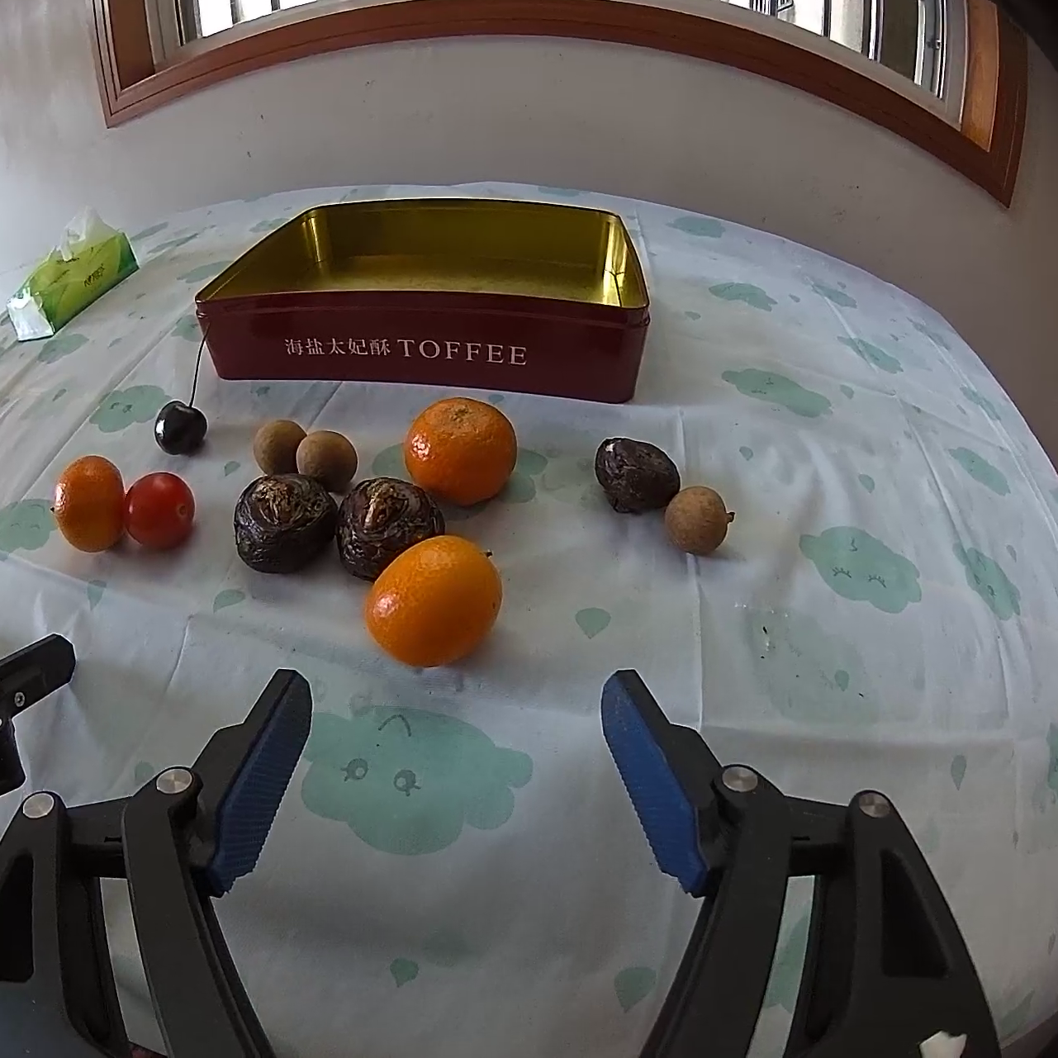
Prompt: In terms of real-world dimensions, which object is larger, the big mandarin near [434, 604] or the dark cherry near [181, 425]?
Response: the big mandarin

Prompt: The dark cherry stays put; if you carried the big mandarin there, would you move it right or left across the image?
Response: left

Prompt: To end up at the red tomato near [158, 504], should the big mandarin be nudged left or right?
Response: left

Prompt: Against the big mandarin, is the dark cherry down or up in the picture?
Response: up

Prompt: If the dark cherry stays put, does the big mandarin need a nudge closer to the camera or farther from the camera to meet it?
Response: farther

